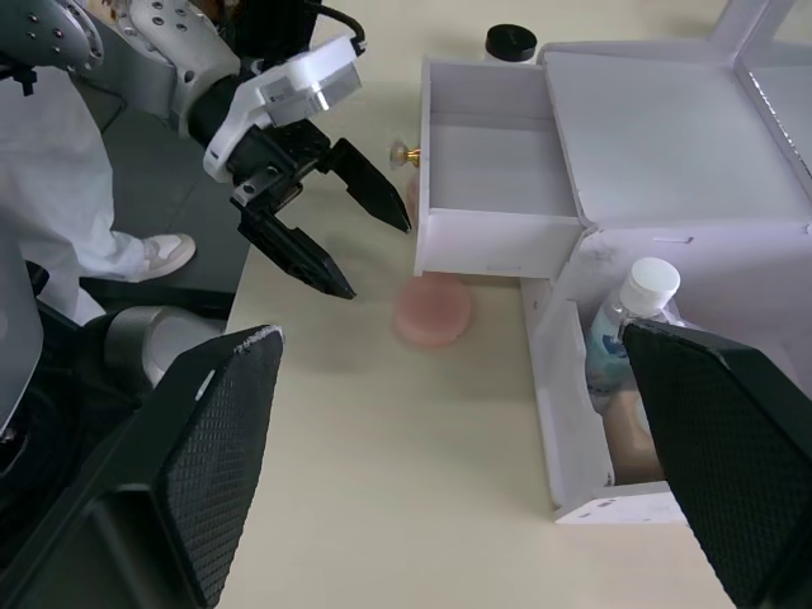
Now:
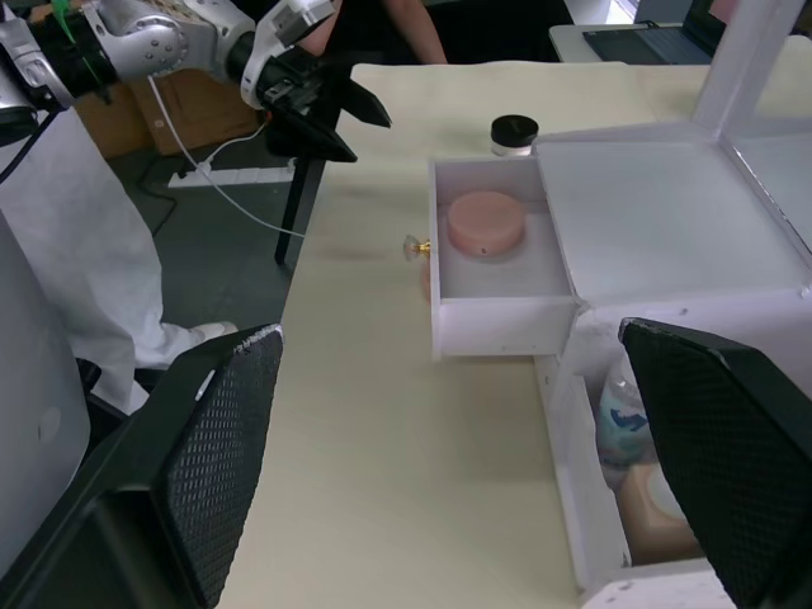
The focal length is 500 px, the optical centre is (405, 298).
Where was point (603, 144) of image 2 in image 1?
[614, 58]
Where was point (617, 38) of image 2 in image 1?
out of view
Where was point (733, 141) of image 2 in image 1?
[750, 68]
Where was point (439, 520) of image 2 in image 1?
[420, 438]
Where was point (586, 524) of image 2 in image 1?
[568, 445]
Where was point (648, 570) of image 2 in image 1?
[632, 488]
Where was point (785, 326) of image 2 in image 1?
[781, 262]
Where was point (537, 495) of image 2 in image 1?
[516, 416]
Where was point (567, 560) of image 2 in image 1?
[543, 477]
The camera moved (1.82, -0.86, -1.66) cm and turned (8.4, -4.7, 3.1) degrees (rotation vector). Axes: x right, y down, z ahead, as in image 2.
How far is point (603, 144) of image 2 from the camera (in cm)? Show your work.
Same point in image 1: (614, 58)
Lens distortion: small
Without the rotation = (614, 58) rotated by (-8.4, 4.7, -3.1) degrees = (639, 124)
Disparity in x = 639 - 603 = 36 px
Pixels from centre = 639 - 405 = 234 px
Depth = (focal length * move right - pixels from centre * move ahead) / disparity = (500 * 1.82 - 234 * (-1.66)) / 36 = (910 - (-388.44)) / 36 = 1298.44 / 36 = 36.1 cm
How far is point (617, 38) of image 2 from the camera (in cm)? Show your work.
Same point in image 1: out of view, so can't triangulate
Depth ≈ 111.4 cm
